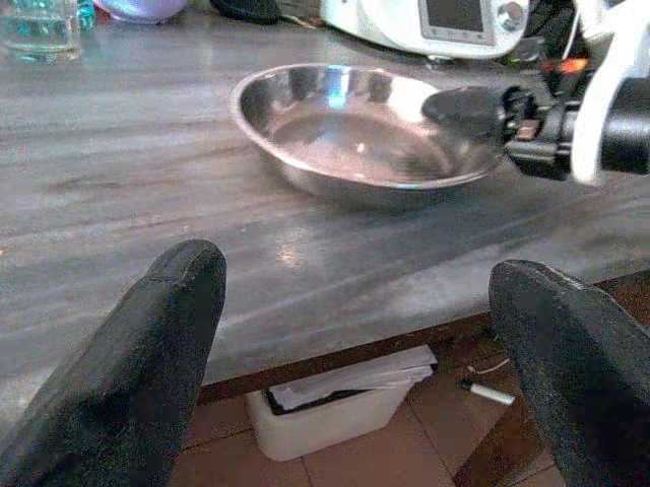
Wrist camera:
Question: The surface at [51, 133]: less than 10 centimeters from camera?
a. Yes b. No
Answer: b

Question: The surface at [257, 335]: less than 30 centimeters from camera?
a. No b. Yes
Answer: b

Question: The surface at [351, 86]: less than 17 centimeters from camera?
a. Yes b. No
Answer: b

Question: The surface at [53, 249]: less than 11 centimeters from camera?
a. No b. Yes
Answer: a

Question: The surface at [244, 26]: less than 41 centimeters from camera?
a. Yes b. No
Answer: b

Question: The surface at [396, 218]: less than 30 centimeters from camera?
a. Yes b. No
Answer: a

